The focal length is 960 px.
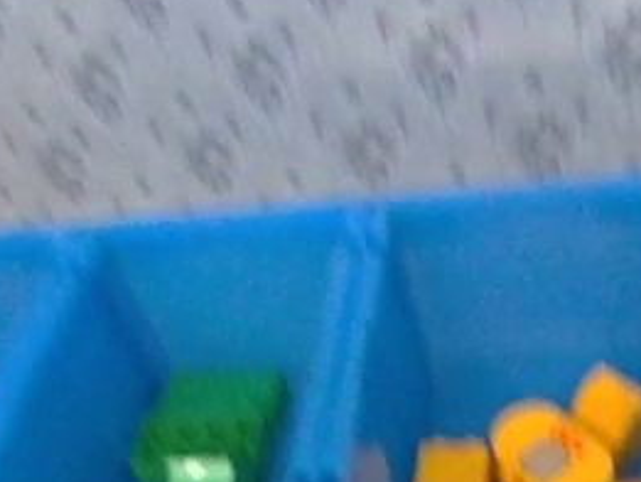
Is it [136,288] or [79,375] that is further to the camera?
[136,288]

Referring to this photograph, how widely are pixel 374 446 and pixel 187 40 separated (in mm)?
332

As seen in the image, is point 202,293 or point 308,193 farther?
point 308,193

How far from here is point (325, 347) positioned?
1.328ft

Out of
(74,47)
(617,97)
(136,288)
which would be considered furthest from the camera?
(74,47)

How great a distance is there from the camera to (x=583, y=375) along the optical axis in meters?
0.480

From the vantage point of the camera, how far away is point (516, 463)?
1.397 feet

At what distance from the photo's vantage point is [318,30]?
60.0 cm

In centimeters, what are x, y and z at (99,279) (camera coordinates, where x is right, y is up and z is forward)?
(-11.0, -2.0, 50.3)

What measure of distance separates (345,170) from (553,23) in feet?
0.587

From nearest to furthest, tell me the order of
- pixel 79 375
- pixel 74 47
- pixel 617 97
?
pixel 79 375 < pixel 617 97 < pixel 74 47

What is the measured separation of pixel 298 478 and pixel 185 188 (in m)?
0.386

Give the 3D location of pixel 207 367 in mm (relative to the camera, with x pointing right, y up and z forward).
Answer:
(-62, -71, 543)

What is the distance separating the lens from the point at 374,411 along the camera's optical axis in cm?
40.1

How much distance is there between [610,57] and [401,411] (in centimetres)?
26.0

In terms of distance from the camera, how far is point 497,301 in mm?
469

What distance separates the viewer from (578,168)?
2.013 feet

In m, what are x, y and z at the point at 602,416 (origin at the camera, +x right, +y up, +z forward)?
(0.134, -0.083, 0.439)

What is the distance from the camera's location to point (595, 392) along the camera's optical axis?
0.447m

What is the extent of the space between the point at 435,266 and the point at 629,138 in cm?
19.9

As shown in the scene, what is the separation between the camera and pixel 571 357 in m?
0.477

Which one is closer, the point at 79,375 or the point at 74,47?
the point at 79,375

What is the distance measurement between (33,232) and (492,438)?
26.0cm
